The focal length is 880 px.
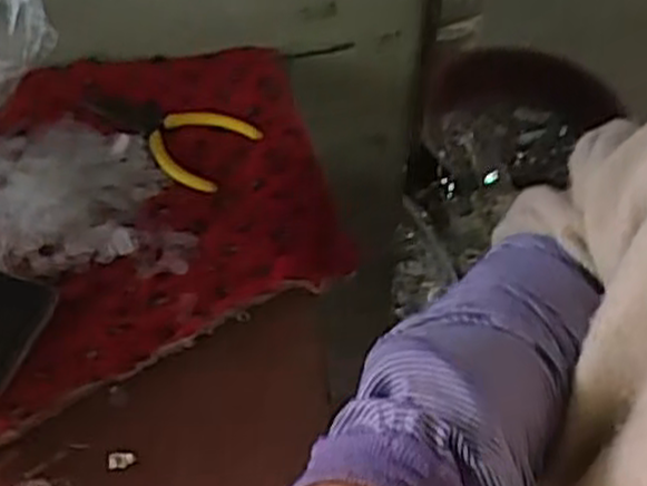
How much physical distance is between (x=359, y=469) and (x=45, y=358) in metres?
0.219

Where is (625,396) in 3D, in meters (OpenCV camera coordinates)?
(0.127, 0.064, 0.368)

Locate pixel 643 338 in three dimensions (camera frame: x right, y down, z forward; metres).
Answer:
(0.127, 0.038, 0.349)

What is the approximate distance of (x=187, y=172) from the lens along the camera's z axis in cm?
56.5

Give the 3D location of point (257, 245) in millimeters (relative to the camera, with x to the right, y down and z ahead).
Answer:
(-39, 2, 525)

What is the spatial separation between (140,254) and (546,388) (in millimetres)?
259

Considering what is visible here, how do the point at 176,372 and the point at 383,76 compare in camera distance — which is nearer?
the point at 176,372

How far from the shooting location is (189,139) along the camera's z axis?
1.956ft

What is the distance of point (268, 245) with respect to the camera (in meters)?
0.526

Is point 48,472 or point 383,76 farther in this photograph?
point 383,76

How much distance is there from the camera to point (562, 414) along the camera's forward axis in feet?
1.272

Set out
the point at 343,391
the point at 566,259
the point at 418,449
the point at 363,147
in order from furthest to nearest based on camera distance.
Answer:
1. the point at 363,147
2. the point at 343,391
3. the point at 566,259
4. the point at 418,449

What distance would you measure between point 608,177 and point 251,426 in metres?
0.225

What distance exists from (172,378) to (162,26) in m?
0.339

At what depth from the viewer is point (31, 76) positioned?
0.576 metres

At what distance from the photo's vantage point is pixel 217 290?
506mm

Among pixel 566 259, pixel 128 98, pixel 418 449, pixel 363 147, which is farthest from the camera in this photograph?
pixel 363 147

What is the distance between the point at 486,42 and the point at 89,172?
5.220 feet

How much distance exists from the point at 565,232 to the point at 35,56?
346mm

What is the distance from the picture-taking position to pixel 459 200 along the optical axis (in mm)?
1231

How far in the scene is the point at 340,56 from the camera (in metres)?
0.709

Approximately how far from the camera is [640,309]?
1.128ft
